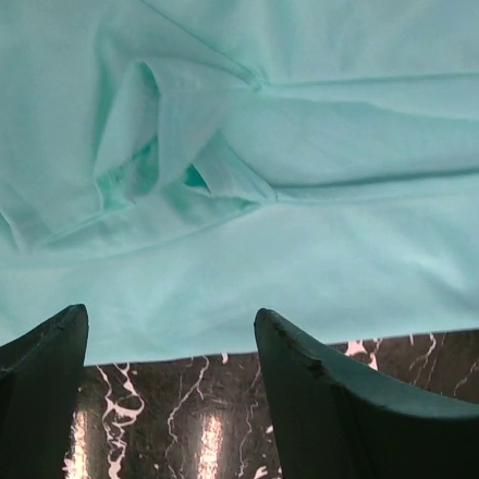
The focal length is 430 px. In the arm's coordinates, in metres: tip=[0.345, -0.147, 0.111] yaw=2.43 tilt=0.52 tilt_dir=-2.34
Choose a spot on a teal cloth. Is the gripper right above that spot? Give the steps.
Teal cloth: at (179, 168)
Going straight down, the gripper lands at: (167, 240)
Error right in the image ≈ 0.005 m
Error up in the image ≈ 0.044 m
Image right, in the arm's axes = (cos(yaw), sin(yaw)) = (cos(2.43), sin(2.43)) = (-0.757, 0.653)
Image up, in the arm's axes = (-sin(yaw), cos(yaw)) = (-0.653, -0.757)
Move = error right × image right + error up × image up = 0.005 × (-0.757, 0.653) + 0.044 × (-0.653, -0.757) = (-0.033, -0.030) m
New position = tip + move = (0.345, -0.147) + (-0.033, -0.030) = (0.312, -0.177) m
Distance to move = √((-0.033)² + (-0.030)²) = 0.045 m
Lined up (within 0.02 m)? 0.045 ≥ 0.02, so no
